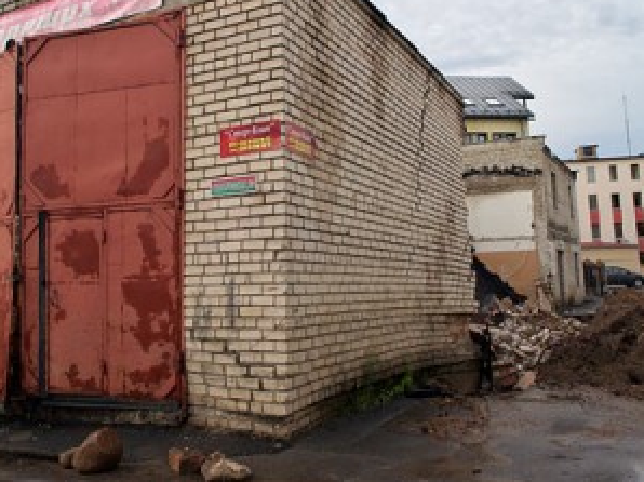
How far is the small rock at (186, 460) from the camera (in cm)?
491.8
